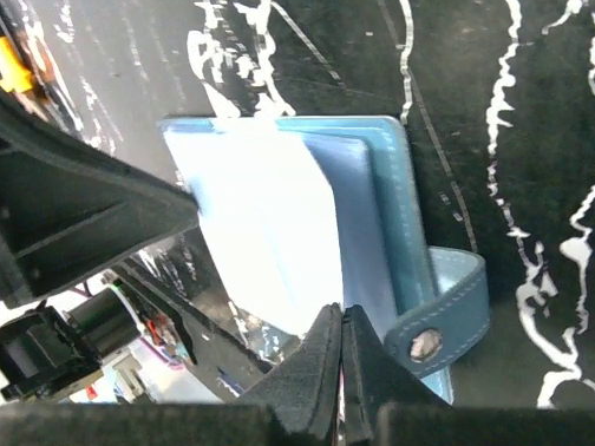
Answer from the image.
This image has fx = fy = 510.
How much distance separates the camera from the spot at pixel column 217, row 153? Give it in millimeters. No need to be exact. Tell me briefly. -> It's roughly 221 mm from the lens.
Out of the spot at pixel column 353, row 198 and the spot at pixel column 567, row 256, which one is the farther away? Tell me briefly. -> It would be the spot at pixel column 353, row 198.
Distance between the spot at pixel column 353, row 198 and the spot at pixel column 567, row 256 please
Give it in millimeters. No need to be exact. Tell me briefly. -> It's about 66 mm.
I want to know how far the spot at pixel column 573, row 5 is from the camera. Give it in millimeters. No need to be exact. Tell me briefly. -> Close to 89 mm.
